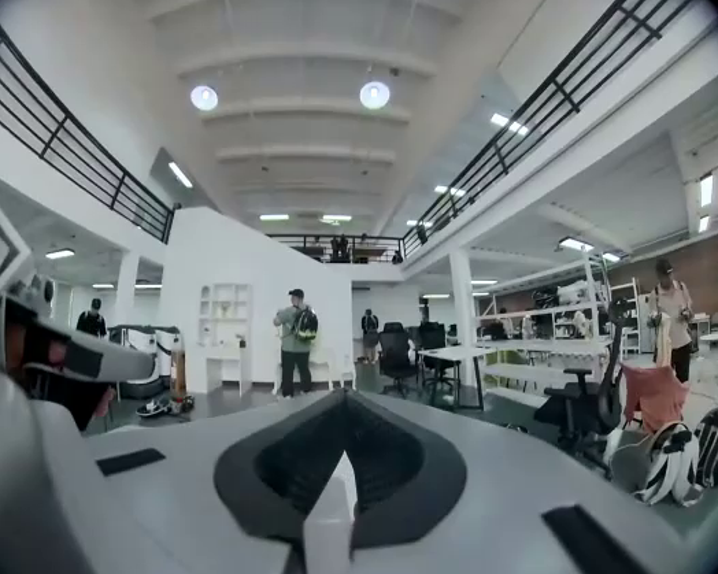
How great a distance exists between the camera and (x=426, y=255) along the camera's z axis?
14.138ft

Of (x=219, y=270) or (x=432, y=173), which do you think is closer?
(x=219, y=270)

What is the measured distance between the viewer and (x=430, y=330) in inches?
138.80

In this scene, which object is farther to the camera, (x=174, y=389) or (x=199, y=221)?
(x=199, y=221)

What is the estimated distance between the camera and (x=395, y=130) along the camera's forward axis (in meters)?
4.78

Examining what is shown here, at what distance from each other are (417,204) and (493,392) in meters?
6.58

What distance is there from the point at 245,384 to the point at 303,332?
1414 millimetres

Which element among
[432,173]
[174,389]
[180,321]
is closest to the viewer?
[174,389]

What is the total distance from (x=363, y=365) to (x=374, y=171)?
5.80m

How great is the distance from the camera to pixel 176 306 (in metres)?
3.11

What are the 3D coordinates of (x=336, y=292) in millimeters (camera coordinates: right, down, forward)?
(-420, 101, 3831)

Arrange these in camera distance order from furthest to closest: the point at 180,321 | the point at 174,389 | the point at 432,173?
the point at 432,173, the point at 180,321, the point at 174,389

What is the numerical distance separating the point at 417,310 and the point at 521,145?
5.03m

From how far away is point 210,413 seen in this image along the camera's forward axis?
196.7 centimetres

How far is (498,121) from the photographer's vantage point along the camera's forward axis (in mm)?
3619

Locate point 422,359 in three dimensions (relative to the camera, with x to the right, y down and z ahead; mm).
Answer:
(1051, 1187, 3226)

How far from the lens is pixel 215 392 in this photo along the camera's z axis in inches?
105.93

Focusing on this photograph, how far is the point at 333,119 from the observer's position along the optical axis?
14.424 feet

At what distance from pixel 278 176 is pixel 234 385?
19.927ft

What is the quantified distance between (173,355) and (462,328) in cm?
471.8

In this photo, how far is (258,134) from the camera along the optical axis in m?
4.52

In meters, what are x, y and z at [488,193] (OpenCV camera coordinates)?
(1.744, -1.257, 2.427)
